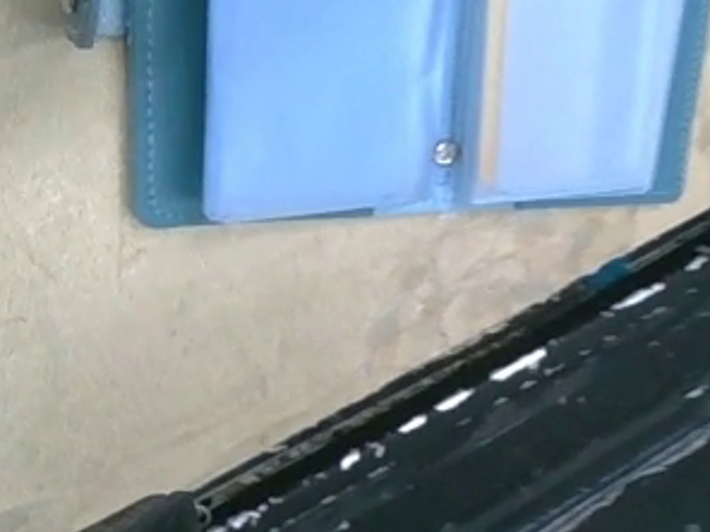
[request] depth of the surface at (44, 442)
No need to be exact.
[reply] about 26 centimetres
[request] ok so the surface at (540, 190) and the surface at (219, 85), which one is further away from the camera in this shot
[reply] the surface at (540, 190)
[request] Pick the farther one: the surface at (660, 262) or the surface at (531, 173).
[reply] the surface at (660, 262)
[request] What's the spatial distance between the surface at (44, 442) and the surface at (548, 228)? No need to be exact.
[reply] about 14 centimetres
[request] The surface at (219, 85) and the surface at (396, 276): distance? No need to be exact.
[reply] about 8 centimetres
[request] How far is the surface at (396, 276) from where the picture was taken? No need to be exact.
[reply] about 28 centimetres
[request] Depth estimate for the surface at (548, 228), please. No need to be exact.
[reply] about 30 centimetres
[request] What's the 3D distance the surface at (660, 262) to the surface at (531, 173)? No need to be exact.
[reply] about 7 centimetres
